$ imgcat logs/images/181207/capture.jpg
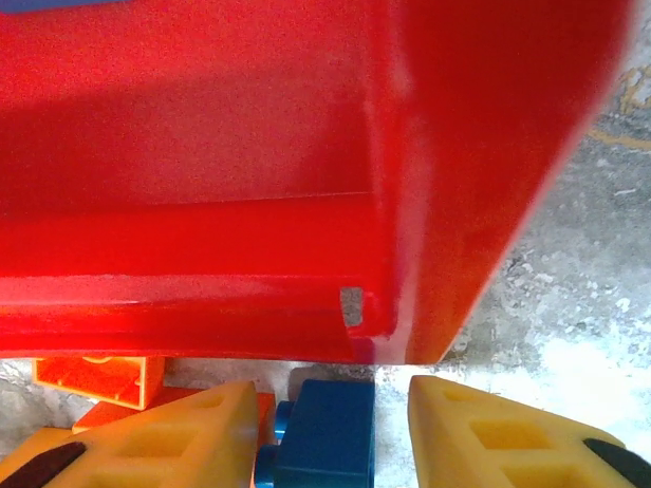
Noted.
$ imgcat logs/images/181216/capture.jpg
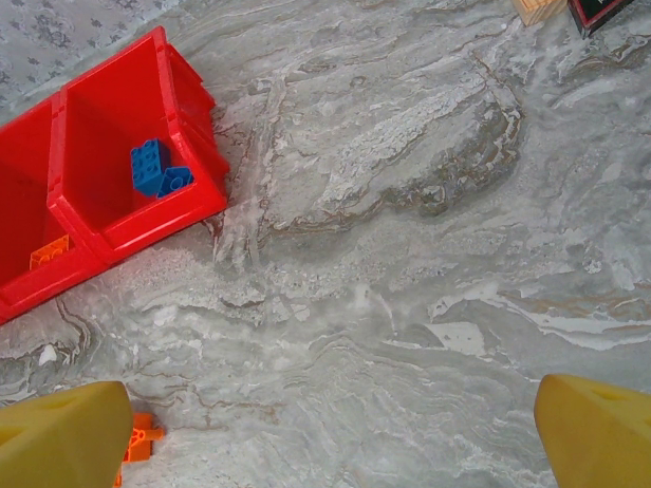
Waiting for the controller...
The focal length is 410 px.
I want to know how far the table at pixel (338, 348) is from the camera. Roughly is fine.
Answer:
11 inches
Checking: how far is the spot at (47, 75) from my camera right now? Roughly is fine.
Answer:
24 inches
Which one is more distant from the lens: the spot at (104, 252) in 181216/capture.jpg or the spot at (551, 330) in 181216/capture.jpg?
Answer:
the spot at (104, 252) in 181216/capture.jpg
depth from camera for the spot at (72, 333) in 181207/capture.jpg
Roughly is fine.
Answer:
3 inches
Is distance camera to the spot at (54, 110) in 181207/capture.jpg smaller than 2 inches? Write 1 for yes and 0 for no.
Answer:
0
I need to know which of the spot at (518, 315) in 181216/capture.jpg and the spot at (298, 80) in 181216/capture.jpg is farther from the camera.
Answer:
the spot at (298, 80) in 181216/capture.jpg
